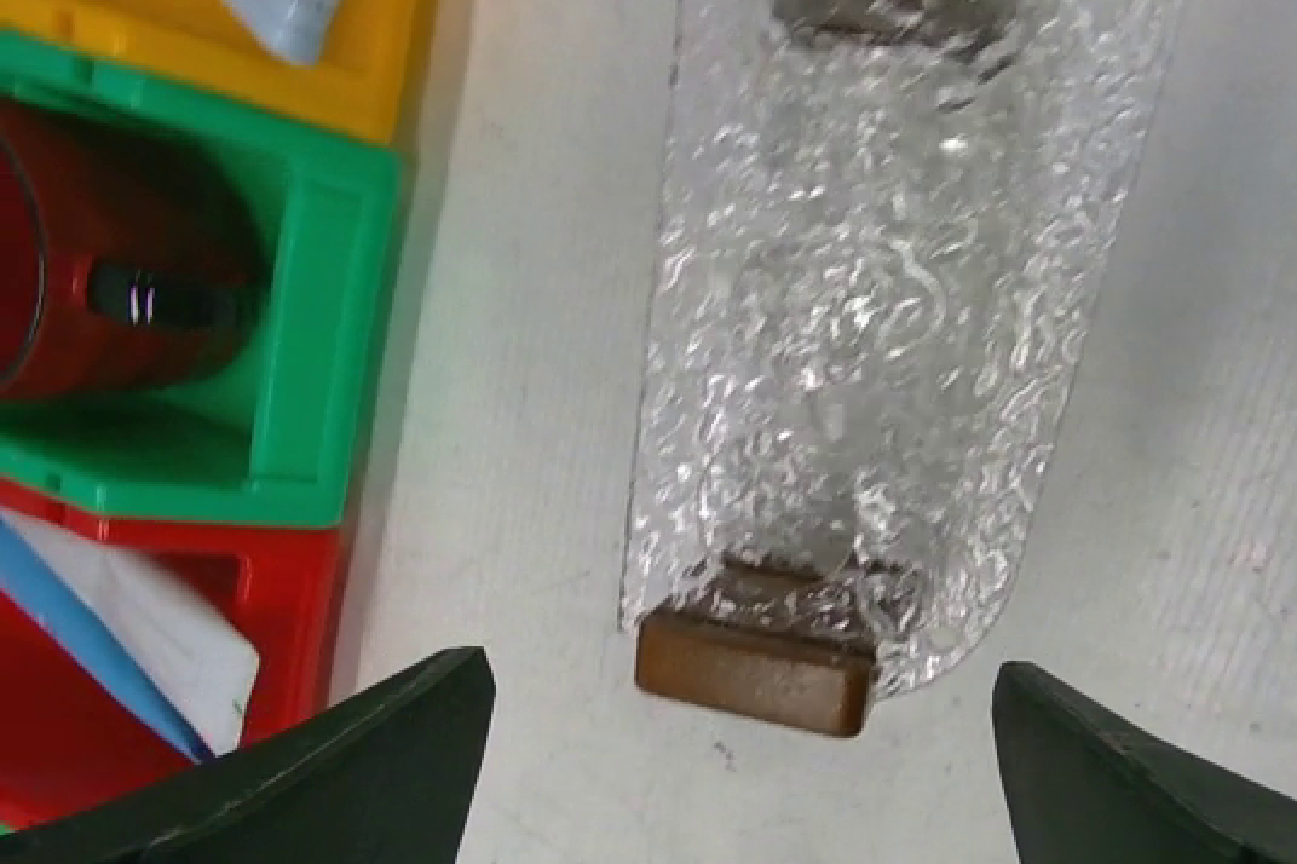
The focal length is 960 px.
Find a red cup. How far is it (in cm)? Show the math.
Position in the image: (131, 267)
Endpoints: (130, 134), (130, 388)
Size in pixels = 388 - 134 = 254 px
Physical size ~ 7.4 cm
Distance from the camera = focal length * physical size / size in pixels = 960 * 7.4 / 254 = 28.0 cm
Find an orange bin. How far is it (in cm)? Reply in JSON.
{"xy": [170, 27], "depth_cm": 24.0}
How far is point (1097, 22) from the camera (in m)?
0.249
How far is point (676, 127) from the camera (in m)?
0.282
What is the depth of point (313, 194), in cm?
26.9
